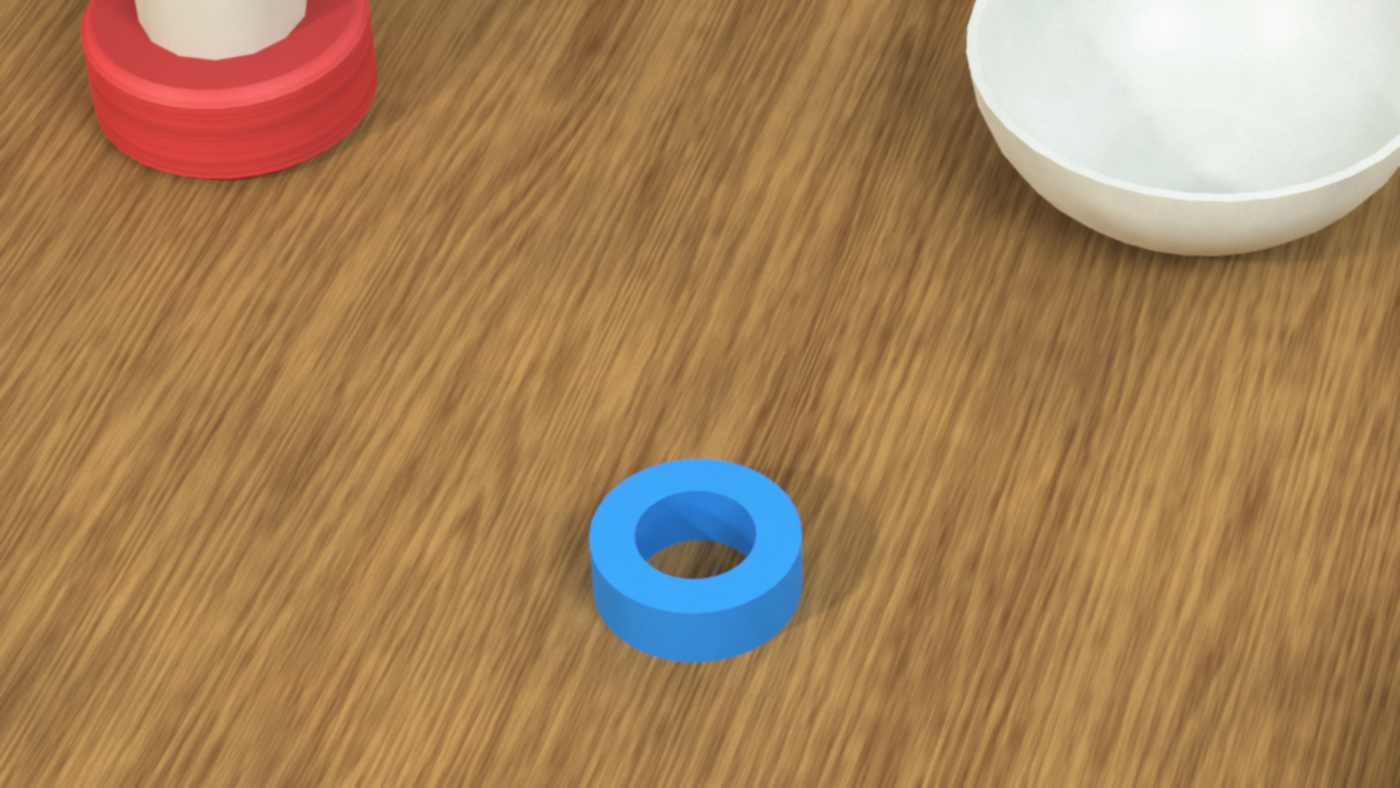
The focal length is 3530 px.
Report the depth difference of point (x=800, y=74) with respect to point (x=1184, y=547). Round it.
15 cm.

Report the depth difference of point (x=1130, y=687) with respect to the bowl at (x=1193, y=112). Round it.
-16 cm.

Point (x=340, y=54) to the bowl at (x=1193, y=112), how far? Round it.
26 cm.

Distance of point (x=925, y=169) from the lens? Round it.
106 cm.

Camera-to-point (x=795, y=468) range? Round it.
97 cm.

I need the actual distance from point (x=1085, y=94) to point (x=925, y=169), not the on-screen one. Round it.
5 cm.

